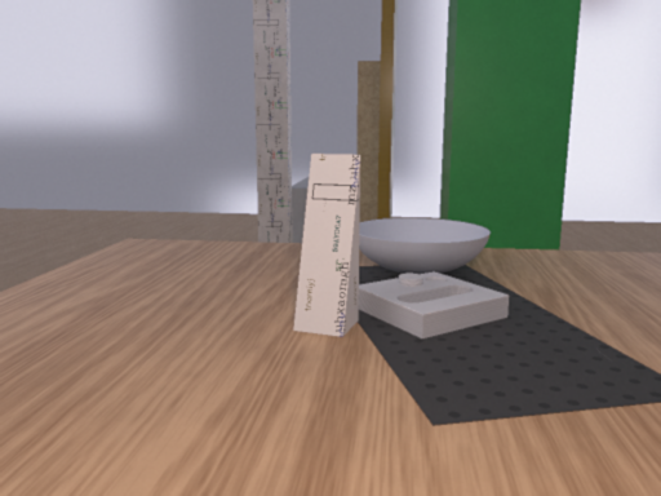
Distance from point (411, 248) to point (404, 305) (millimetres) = 161
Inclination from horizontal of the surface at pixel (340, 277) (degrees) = 73
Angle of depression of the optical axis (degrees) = 12
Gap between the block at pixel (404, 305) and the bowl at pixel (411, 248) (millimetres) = 31
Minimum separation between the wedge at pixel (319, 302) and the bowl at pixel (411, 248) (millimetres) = 146
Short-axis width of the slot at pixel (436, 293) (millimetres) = 30
